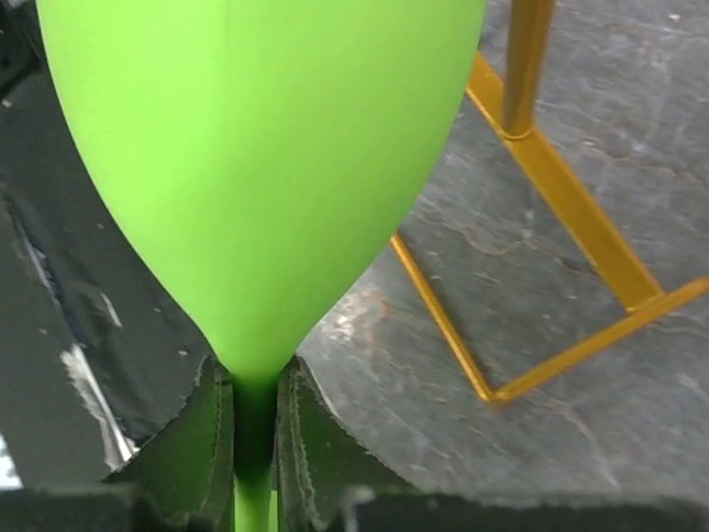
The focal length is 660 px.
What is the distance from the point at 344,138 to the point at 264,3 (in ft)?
0.072

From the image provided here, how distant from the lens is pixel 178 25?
89 mm

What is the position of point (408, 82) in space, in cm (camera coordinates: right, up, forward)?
(0.8, 2.7, 9.9)

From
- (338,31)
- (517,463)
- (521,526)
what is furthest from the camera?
(517,463)

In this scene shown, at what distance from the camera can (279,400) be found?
111mm

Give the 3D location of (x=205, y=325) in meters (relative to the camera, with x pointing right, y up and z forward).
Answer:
(-0.028, -0.011, 0.119)

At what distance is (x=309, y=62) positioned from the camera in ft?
0.299

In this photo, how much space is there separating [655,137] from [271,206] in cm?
21.1

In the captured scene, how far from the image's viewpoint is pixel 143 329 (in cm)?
28.3

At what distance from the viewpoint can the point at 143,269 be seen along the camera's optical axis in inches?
11.44

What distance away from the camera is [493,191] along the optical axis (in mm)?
272

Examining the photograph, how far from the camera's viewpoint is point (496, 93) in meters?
0.230

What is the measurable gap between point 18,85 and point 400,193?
309 millimetres

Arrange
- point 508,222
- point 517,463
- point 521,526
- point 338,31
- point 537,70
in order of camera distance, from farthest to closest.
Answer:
point 508,222, point 517,463, point 537,70, point 338,31, point 521,526

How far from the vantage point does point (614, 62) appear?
27.8 centimetres

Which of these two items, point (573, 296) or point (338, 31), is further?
point (573, 296)

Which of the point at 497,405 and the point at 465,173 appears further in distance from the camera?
the point at 465,173

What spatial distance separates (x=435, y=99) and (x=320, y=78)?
0.069 feet

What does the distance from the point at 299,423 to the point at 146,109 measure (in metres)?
0.053

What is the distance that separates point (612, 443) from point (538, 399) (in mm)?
28

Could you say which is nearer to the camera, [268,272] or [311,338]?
[268,272]

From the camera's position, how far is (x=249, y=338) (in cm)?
12.0

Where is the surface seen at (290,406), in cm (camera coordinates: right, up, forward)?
(-1.1, -2.3, 10.7)
